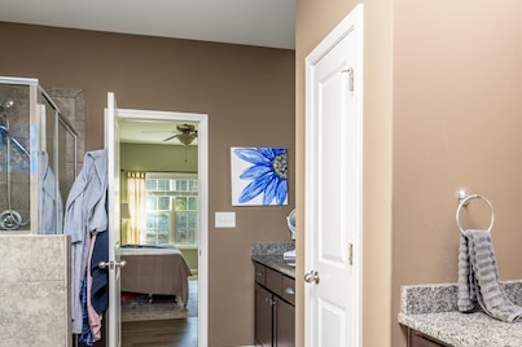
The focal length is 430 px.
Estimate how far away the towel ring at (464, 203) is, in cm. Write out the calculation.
Endpoints: (464, 190), (464, 235)
Real size: about 16.7 cm
Apparent size = 235 - 190 = 45 px
Depth = focal length * real size / apparent size = 430 * 16.7 / 45 = 159.6 cm
